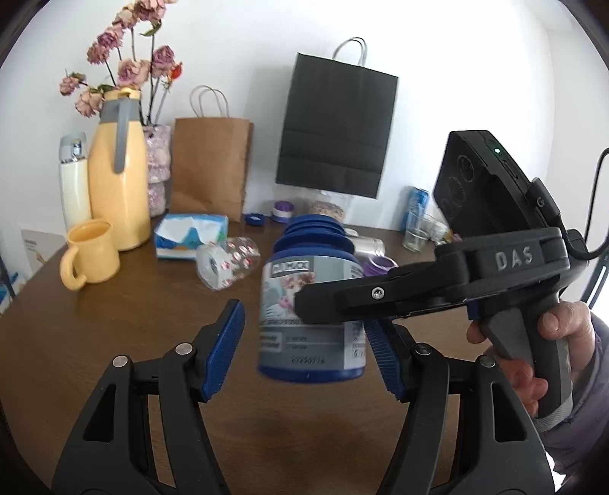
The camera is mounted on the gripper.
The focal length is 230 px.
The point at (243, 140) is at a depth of 51.7 cm.
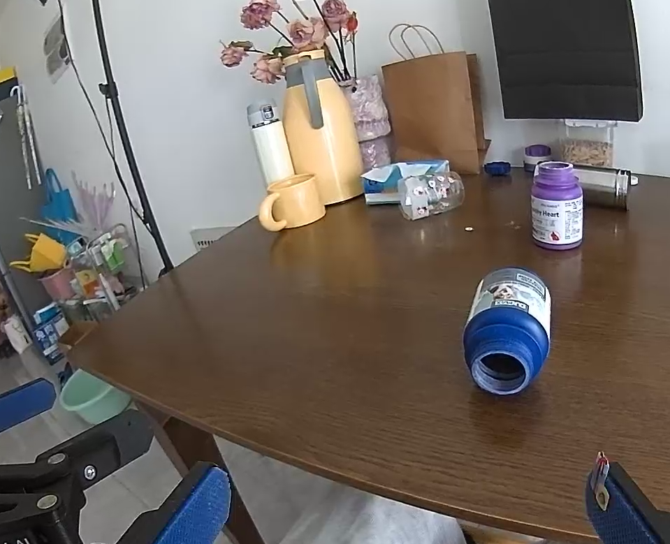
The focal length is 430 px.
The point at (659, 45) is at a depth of 55.1 cm.
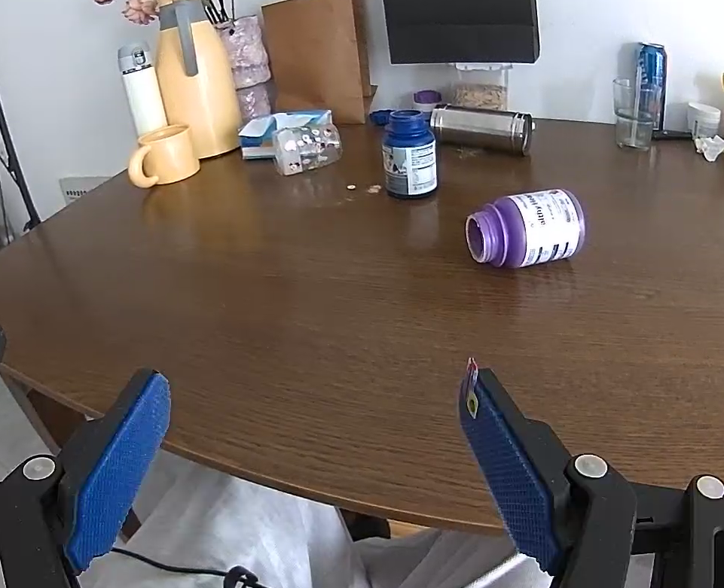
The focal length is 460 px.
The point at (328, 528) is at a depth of 40.0 cm.
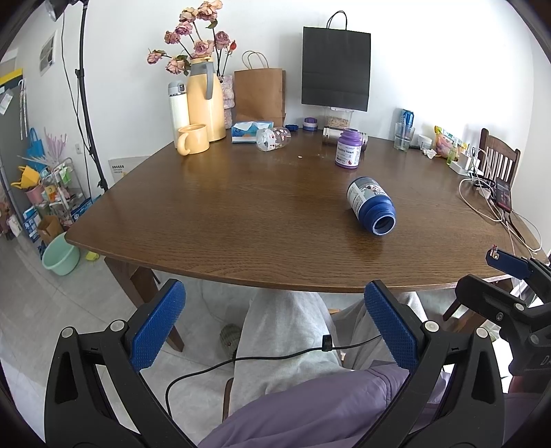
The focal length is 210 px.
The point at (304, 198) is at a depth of 39.2 cm.
